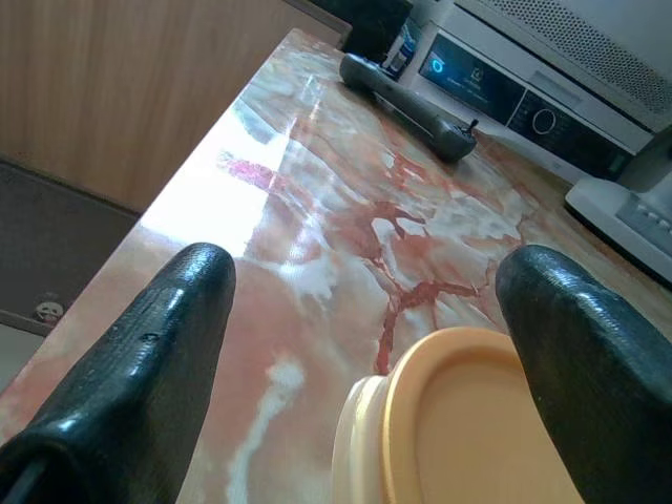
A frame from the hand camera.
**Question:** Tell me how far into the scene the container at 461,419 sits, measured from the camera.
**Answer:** 5.3in

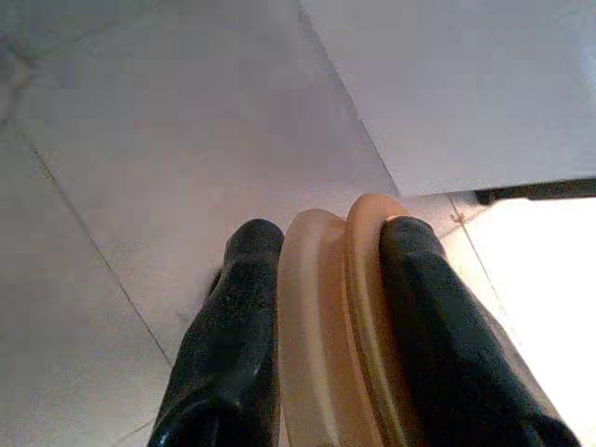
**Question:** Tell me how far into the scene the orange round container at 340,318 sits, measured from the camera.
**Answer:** 2.9in

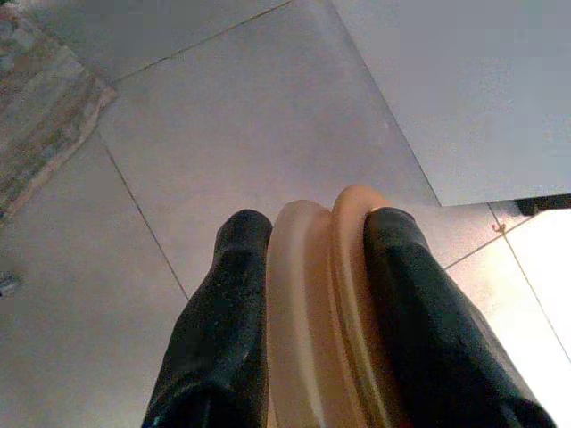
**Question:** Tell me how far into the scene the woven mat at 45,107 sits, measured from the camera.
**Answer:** 24.8in

